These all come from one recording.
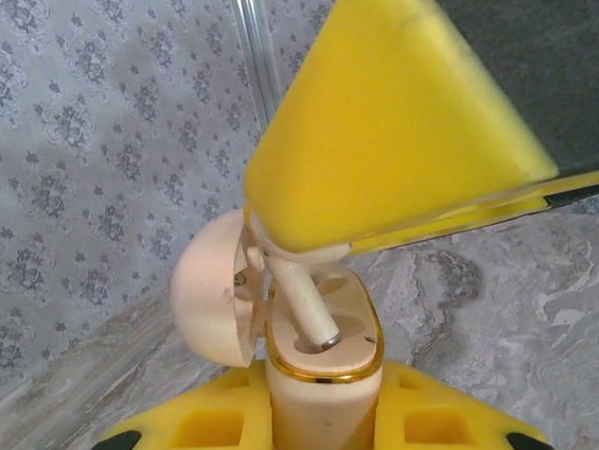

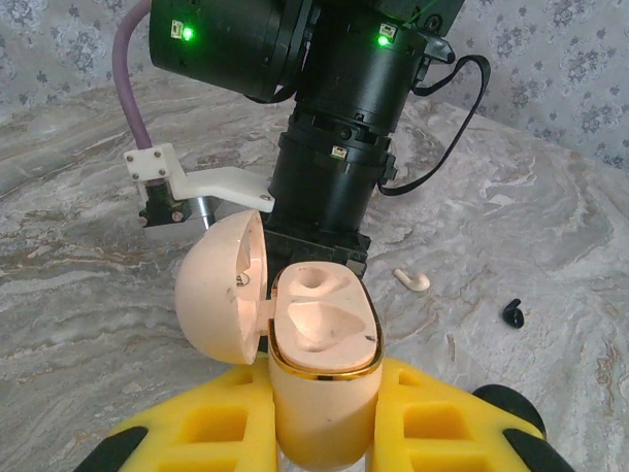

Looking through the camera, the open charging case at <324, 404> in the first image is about 7 cm away.
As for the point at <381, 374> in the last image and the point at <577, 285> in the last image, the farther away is the point at <577, 285> in the last image.
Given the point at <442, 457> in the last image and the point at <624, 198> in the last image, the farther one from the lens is the point at <624, 198> in the last image.
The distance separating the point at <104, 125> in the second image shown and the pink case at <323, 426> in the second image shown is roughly 48 cm.
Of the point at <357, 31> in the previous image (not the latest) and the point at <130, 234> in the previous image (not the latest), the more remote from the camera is the point at <130, 234> in the previous image (not the latest).
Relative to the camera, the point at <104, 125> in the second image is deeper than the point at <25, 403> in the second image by 22 cm.
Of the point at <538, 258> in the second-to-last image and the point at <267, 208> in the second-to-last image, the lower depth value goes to the point at <267, 208> in the second-to-last image.
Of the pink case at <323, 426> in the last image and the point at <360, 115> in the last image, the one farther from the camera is the point at <360, 115> in the last image.
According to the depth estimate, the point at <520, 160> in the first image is 4 cm from the camera.
